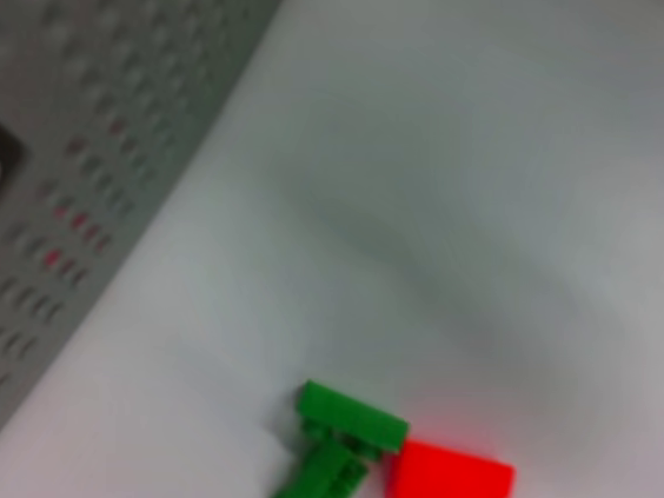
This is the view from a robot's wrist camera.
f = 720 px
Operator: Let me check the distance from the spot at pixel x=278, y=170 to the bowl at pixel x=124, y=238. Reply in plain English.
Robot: I'd need a view that shows the bowl, and this one doesn't.
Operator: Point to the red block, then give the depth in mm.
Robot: x=451, y=487, 200 mm
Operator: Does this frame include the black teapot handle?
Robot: no
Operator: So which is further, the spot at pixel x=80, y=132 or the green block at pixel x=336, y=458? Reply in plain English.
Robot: Of the spot at pixel x=80, y=132 and the green block at pixel x=336, y=458, the more remote from the camera is the green block at pixel x=336, y=458.
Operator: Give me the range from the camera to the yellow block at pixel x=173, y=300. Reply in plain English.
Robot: I can't tell, because I don't see any yellow block.
